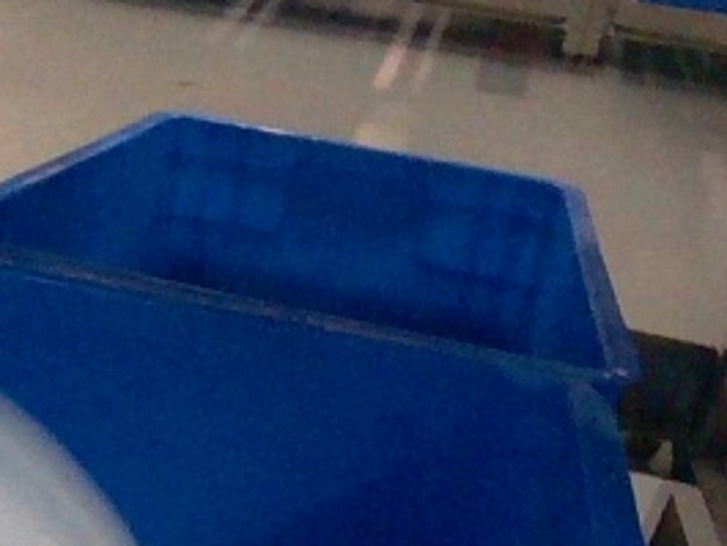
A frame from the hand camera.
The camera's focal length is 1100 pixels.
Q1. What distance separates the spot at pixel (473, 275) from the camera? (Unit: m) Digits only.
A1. 0.888

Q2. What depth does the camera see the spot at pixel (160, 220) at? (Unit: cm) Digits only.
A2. 87.4

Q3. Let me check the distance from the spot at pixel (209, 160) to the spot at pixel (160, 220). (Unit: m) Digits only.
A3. 0.062

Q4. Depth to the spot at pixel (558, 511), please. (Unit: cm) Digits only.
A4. 39.1

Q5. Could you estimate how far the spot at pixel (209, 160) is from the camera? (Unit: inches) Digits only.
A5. 34.9

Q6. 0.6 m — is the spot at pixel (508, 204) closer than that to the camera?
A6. no

